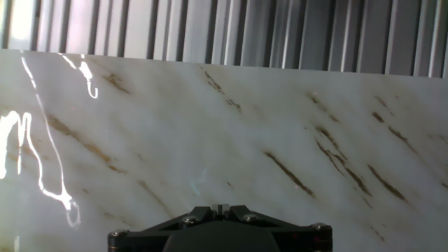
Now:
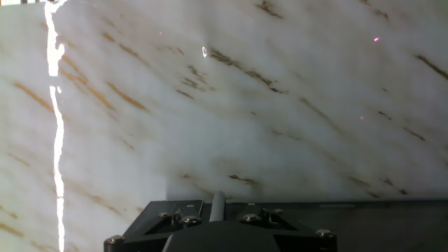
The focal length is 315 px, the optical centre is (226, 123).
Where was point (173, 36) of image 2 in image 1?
[12, 96]
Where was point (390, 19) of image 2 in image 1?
[242, 112]
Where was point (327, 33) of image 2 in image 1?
[175, 116]
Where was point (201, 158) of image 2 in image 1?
[23, 231]
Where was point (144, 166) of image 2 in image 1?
out of view
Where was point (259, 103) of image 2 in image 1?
[94, 180]
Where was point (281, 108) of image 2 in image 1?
[117, 188]
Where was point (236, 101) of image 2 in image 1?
[69, 174]
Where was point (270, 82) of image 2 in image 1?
[109, 160]
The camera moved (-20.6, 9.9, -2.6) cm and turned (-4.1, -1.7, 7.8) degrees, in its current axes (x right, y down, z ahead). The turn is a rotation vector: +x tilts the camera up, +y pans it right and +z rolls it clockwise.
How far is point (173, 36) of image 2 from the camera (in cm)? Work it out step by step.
Same point in image 1: (12, 96)
Lens distortion: small
Without the rotation = (12, 96) rotated by (4.1, 1.7, -7.8) degrees = (21, 102)
Shift in x = 21 - 173 = -152 px
Pixels from centre = 21 - 226 = -205 px
Depth = (focal length · move right - pixels from centre · move ahead) / shift = (315 · (-20.6) - (-205) · (-2.6)) / (-152) = (-6489 - 533) / (-152) = -7022 / (-152) = 46.2 cm
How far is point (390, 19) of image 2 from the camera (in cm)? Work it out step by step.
Same point in image 1: (242, 112)
Lens distortion: small
Without the rotation = (242, 112) rotated by (4.1, 1.7, -7.8) degrees = (248, 87)
Shift in x = 248 - 390 = -142 px
Pixels from centre = 248 - 226 = 22 px
Depth = (focal length · move right - pixels from centre · move ahead) / shift = (315 · (-20.6) - 22 · (-2.6)) / (-142) = (-6489 - (-57.2)) / (-142) = -6431.8 / (-142) = 45.3 cm
